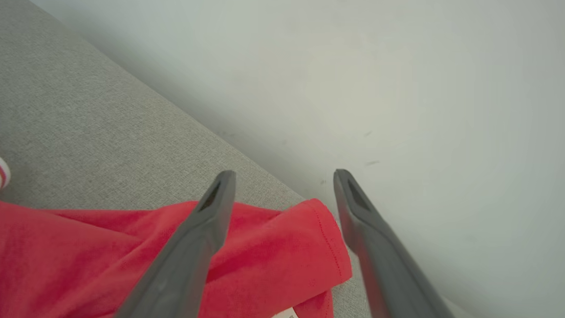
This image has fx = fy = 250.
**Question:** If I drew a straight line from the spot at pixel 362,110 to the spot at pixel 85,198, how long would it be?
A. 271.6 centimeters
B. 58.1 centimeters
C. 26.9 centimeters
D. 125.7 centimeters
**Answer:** C.

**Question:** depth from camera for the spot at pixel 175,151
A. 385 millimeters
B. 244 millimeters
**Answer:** B.

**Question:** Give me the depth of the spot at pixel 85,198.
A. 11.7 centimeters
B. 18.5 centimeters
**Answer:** B.

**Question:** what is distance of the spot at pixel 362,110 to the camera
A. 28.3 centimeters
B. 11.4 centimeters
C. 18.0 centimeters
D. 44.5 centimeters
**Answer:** A.

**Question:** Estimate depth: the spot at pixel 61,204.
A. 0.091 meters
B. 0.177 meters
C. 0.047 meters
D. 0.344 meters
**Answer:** B.

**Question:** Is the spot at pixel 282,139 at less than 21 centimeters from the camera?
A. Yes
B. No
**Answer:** B.

